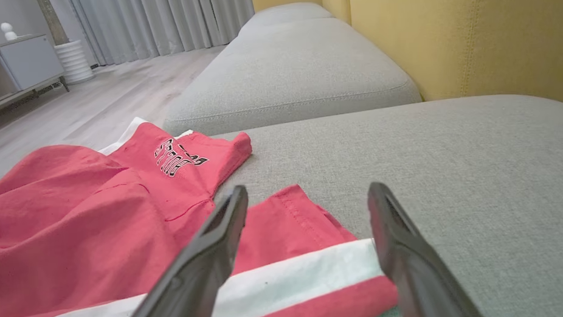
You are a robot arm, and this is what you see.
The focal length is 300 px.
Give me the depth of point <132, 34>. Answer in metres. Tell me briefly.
From the viewpoint of this photo, point <132, 34> is 3.521 metres away.
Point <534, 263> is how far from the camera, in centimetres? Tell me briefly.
The depth of point <534, 263> is 16.2 centimetres.
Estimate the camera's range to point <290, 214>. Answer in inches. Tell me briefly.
In this image, the depth of point <290, 214> is roughly 8.4 inches.
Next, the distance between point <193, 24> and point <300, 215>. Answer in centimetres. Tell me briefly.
The estimated distance from point <300, 215> to point <193, 24> is 373.0 centimetres.
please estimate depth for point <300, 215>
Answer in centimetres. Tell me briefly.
Relative to the camera, point <300, 215> sits at a depth of 21.2 centimetres.
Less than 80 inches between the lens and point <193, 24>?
nope
